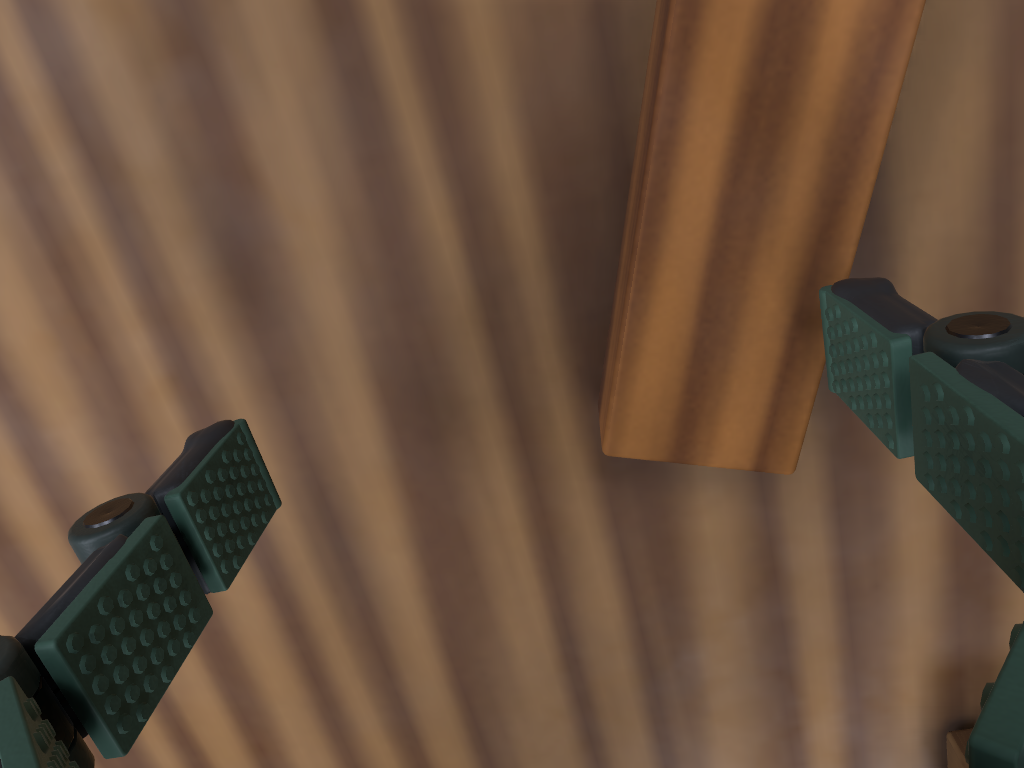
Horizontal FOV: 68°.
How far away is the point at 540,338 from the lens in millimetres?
215

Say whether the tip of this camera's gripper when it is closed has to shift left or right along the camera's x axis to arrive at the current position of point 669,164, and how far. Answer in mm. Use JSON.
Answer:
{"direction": "right", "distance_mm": 30}

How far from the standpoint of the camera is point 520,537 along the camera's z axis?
0.799 feet

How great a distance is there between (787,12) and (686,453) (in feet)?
0.333

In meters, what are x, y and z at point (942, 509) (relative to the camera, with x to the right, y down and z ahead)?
(0.130, 0.038, 0.230)

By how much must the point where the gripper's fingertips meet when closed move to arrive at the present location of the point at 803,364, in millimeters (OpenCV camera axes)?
(66, -10, 11)

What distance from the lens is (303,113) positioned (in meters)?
0.194

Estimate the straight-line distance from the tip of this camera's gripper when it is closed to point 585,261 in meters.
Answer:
0.055

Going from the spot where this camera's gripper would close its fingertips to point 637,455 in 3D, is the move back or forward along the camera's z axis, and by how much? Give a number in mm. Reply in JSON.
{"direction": "forward", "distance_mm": 24}

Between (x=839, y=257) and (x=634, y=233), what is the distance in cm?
4.6

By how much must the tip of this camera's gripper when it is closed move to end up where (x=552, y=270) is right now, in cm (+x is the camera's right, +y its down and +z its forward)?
(0.7, -3.7, 3.7)

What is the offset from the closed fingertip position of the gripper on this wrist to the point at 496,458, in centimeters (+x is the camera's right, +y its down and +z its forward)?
(-0.9, 1.7, 6.2)

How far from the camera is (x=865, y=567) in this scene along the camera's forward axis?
9.45 inches

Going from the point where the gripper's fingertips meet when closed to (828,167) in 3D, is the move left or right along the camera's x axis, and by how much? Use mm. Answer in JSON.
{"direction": "right", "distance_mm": 64}

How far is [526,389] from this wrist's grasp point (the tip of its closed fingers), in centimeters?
5.2

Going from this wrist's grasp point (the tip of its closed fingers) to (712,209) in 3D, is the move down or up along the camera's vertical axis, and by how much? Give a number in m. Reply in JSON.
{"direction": "up", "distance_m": 0.044}

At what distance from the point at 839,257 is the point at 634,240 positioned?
46 millimetres

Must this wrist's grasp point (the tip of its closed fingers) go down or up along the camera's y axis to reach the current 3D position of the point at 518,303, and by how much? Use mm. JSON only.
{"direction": "up", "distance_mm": 28}

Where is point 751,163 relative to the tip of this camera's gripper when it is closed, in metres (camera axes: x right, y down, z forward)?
(0.047, -0.053, -0.007)

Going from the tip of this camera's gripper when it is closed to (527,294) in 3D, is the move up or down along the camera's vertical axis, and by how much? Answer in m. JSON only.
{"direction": "up", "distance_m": 0.031}
